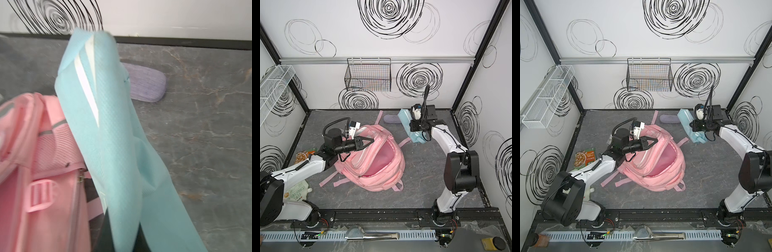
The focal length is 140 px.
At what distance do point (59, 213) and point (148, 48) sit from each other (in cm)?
34.8

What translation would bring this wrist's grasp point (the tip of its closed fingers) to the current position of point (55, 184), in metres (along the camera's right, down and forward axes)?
(-0.097, 0.029, 0.106)

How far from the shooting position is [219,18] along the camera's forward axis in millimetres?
283

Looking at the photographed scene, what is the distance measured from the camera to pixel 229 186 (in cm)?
22.5

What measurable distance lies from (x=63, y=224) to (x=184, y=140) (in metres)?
0.228

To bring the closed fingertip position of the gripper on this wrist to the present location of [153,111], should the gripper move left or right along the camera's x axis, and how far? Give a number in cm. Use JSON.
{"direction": "right", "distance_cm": 6.1}

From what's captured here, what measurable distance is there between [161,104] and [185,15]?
0.604 ft

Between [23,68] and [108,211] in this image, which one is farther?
[23,68]

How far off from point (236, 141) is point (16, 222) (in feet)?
1.137

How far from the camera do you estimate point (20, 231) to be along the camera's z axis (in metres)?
0.177

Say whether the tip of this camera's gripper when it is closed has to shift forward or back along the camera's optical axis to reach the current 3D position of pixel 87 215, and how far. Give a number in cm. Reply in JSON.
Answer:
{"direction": "forward", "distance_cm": 13.2}

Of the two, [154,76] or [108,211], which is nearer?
[108,211]

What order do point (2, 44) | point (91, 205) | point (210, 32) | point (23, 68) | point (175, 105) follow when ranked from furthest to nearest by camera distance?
point (2, 44)
point (23, 68)
point (210, 32)
point (175, 105)
point (91, 205)

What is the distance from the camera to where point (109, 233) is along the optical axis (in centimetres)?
6.2

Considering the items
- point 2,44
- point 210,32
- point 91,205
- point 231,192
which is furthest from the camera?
point 2,44

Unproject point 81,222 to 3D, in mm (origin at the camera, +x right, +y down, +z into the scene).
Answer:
(-67, 136, 208)

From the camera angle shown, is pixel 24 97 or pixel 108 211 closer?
pixel 108 211

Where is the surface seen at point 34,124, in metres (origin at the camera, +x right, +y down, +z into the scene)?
(-0.164, -0.003, 0.242)

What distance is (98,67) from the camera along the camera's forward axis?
6.8 centimetres

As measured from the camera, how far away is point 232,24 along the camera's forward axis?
285 mm

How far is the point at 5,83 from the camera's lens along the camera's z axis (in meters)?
0.418

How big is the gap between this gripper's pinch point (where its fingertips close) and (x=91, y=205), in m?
0.190

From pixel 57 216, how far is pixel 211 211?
228 millimetres

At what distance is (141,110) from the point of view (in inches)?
11.59

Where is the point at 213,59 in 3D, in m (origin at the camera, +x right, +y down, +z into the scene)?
(0.175, -0.124, 0.291)

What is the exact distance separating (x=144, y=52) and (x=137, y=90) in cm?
12.1

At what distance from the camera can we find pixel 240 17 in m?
0.272
